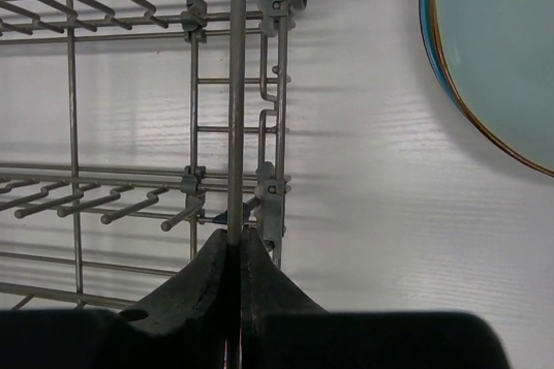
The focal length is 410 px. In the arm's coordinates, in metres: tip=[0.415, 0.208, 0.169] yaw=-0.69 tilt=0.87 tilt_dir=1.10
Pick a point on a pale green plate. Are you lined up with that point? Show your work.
Pale green plate: at (513, 49)
Where the gripper would land if lowered straight down: (268, 220)
Offset right in the picture ≈ 0.127 m
Offset up in the picture ≈ 0.090 m
Picture right, in the arm's axes = (cos(yaw), sin(yaw)) = (cos(-0.69), sin(-0.69)) = (0.771, -0.637)
Picture up, in the arm's axes = (-sin(yaw), cos(yaw)) = (0.637, 0.771)
Move = offset right × picture right + offset up × picture up = 0.127 × (0.771, -0.637) + 0.090 × (0.637, 0.771) = (0.155, -0.012) m
Target = tip + move = (0.415, 0.208) + (0.155, -0.012) = (0.570, 0.196) m
Length of the move = √(0.155² + (-0.012)²) = 0.155 m
Lined up (within 0.02 m)? 0.155 ≥ 0.02, so no
